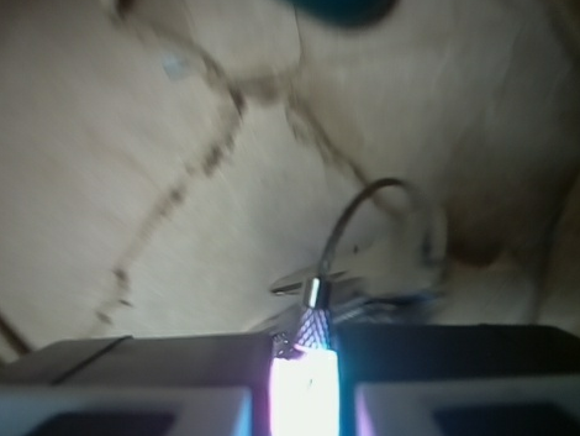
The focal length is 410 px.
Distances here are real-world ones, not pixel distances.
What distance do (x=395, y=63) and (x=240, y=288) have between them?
7.5cm

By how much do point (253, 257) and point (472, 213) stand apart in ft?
0.199

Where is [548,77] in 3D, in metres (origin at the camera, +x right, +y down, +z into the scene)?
(0.066, -0.036, 0.100)

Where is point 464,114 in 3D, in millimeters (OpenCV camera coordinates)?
(45, -27, 105)

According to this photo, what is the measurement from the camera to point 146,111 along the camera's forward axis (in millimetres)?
114

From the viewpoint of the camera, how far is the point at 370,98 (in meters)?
0.107

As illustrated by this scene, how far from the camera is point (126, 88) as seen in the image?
0.373 ft

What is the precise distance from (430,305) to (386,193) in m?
0.034

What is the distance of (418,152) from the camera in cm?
10.7

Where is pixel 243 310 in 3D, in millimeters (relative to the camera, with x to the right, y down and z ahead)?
(-14, 27, 119)

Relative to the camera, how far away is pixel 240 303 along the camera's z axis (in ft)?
0.389

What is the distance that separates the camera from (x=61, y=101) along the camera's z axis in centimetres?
11.6

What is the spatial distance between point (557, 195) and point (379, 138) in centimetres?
4.9

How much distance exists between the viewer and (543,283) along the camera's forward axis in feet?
0.343

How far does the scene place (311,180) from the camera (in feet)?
0.368

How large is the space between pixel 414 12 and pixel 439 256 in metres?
0.064

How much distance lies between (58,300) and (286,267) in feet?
0.237

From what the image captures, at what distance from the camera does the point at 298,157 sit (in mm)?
112
